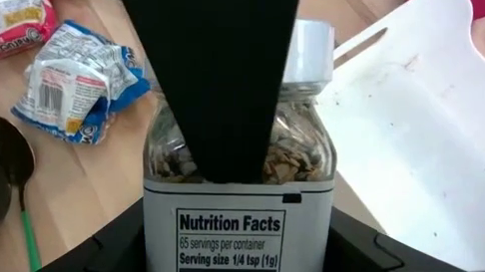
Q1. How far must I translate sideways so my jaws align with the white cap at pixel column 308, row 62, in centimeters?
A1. 1.1 cm to the right.

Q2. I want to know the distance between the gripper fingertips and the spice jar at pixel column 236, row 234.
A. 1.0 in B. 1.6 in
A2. B

